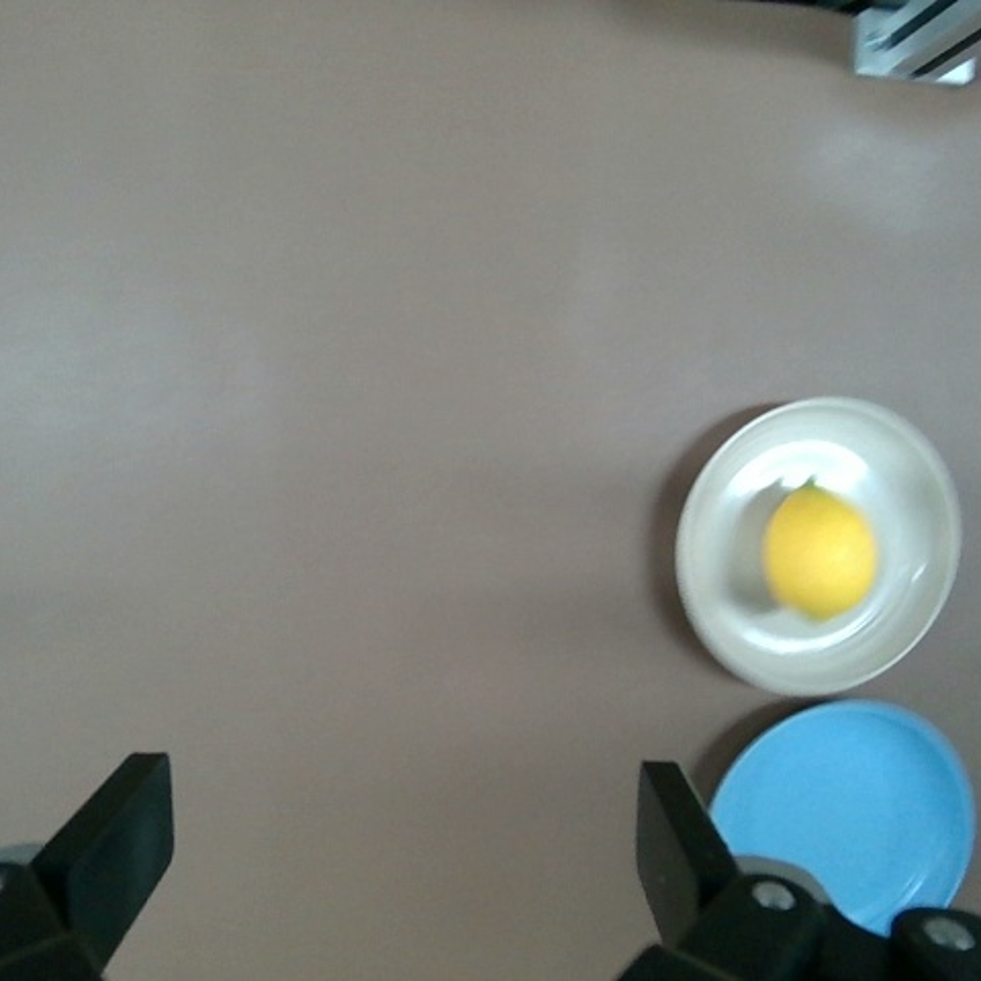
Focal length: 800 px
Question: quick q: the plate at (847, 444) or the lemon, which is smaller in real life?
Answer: the lemon

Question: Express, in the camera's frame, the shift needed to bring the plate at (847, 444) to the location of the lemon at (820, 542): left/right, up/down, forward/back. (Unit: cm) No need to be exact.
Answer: left: 4 cm, then down: 6 cm, then back: 5 cm

